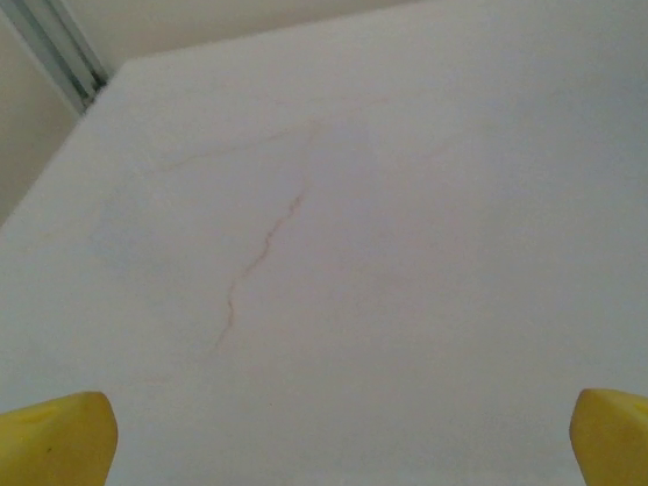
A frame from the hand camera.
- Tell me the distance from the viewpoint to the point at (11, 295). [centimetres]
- About 25.2 cm
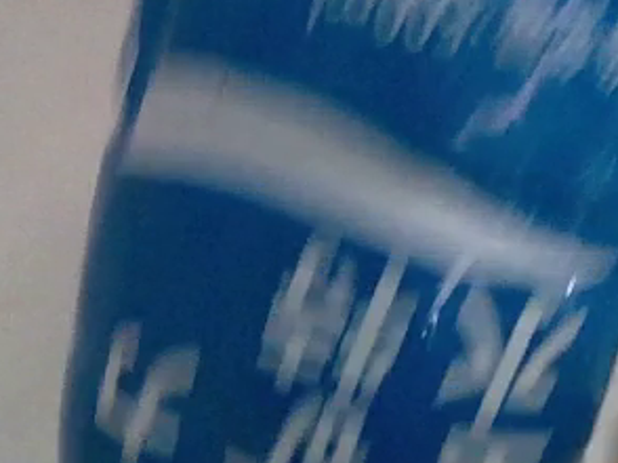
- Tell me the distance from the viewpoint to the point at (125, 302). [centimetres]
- About 8.4 cm
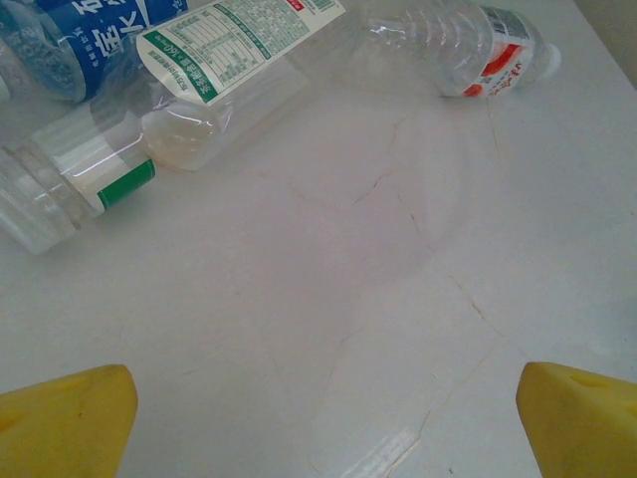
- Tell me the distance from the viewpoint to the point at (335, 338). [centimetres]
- About 21.6 cm
